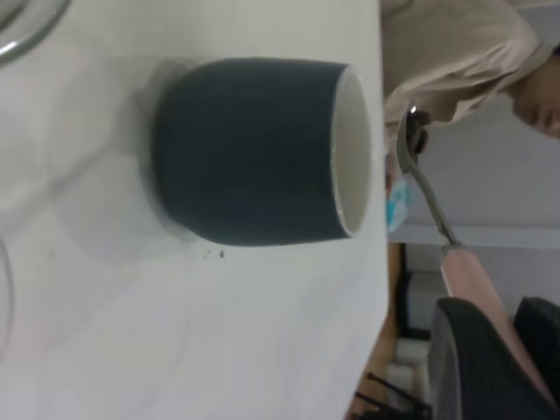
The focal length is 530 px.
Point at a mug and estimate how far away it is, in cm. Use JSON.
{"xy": [261, 142], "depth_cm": 22.5}
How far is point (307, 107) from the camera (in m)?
0.221
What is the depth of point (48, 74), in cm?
20.0
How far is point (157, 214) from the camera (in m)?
0.263
